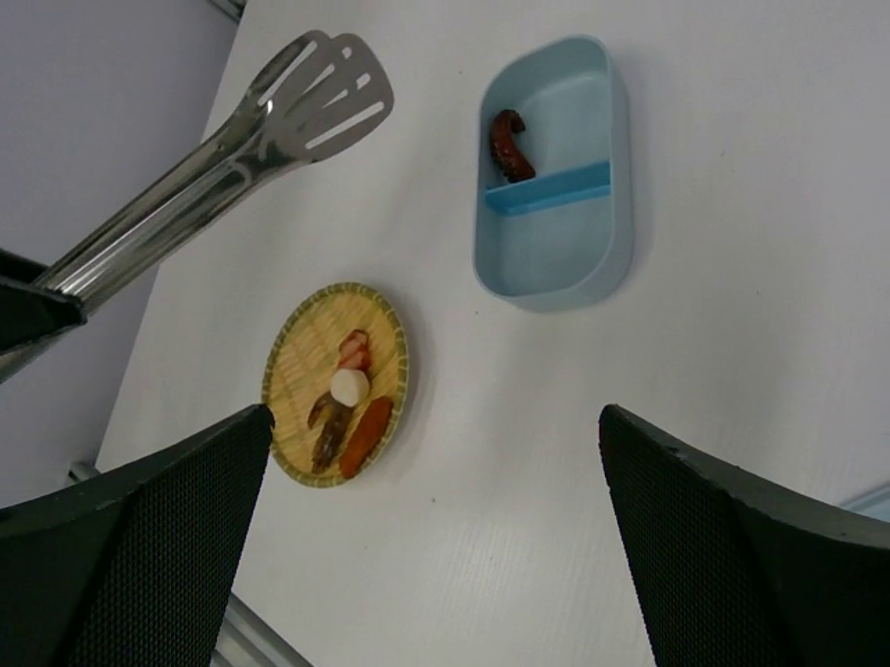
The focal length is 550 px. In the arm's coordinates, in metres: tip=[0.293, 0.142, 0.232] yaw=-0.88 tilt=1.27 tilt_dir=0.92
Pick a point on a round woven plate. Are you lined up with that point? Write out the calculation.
Round woven plate: pixel (303, 355)
Where the gripper would land if lowered vertically: (652, 469)
Error right in the image: about -0.302 m
Error up in the image: about 0.118 m
Image right, in the arm's axes = (cos(yaw), sin(yaw)) = (cos(-0.88), sin(-0.88)) = (0.637, -0.771)
Image up, in the arm's axes = (-sin(yaw), cos(yaw)) = (0.771, 0.637)
Move = error right * image right + error up * image up = -0.302 * (0.637, -0.771) + 0.118 * (0.771, 0.637) = (-0.101, 0.308) m
Target = tip + move = (0.293, 0.142) + (-0.101, 0.308) = (0.192, 0.450) m
Distance to move = sqrt((-0.101)^2 + 0.308^2) = 0.324 m
Lined up (within 0.02 m)? 0.324 >= 0.02, so no
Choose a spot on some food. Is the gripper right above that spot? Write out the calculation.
Food: pixel (508, 156)
Where the gripper would land if lowered vertically: (652, 469)
Error right in the image: about -0.070 m
Error up in the image: about 0.226 m
Image right, in the arm's axes = (cos(yaw), sin(yaw)) = (cos(-0.88), sin(-0.88)) = (0.637, -0.771)
Image up, in the arm's axes = (-sin(yaw), cos(yaw)) = (0.771, 0.637)
Move = error right * image right + error up * image up = -0.070 * (0.637, -0.771) + 0.226 * (0.771, 0.637) = (0.130, 0.198) m
Target = tip + move = (0.293, 0.142) + (0.130, 0.198) = (0.423, 0.340) m
Distance to move = sqrt(0.130^2 + 0.198^2) = 0.237 m
Lined up (within 0.02 m)? 0.237 >= 0.02, so no
